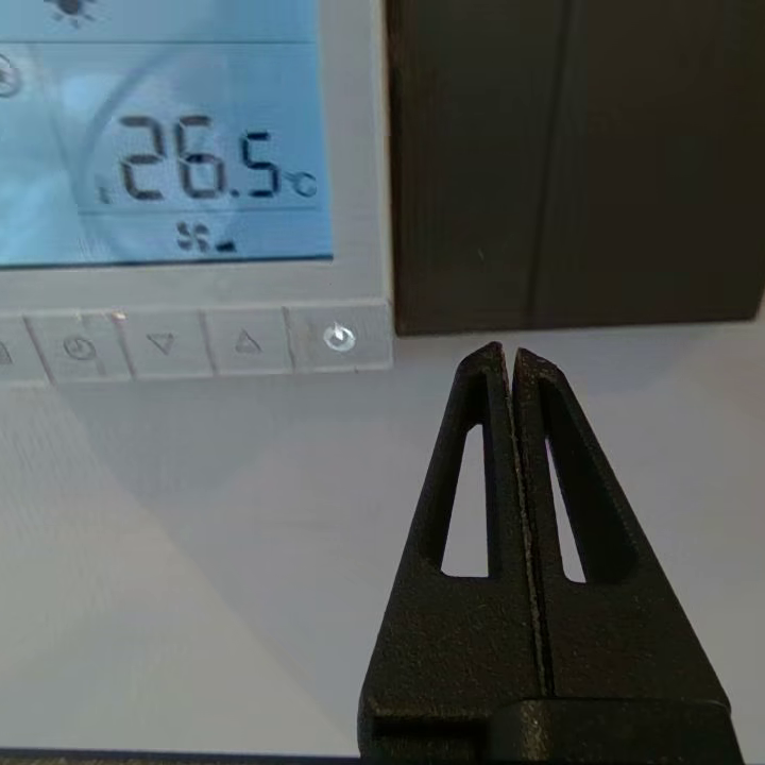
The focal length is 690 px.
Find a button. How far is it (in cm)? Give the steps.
Location: (245, 333)
Endpoints: (209, 343), (287, 341)
Apparent size = sqrt((287 - 209)^2 + (343 - 341)^2) = 78 px
True size ≈ 1.5 cm
Depth = focal length * true size / apparent size = 690 * 1.5 / 78 = 13.3 cm
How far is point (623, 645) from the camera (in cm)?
7.7
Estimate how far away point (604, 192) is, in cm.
14.1
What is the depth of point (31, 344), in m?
0.136
